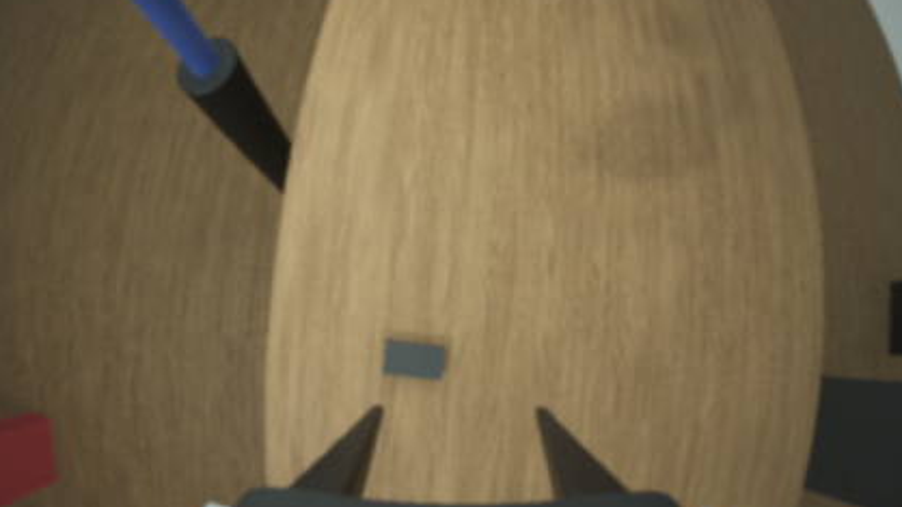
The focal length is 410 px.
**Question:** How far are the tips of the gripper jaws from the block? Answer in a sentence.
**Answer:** The fingertips are 28.5 cm from the block.

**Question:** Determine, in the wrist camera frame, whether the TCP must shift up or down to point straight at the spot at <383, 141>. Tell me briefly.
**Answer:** In the picture, up.

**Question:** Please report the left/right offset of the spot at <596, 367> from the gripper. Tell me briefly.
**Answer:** Something like 16.2 cm right.

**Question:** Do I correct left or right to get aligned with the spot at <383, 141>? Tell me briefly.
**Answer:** Left!

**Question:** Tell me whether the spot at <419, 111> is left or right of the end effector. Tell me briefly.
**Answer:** Going by the photo, left.

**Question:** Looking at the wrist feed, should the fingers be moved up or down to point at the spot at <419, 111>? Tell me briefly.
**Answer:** In the picture, up.

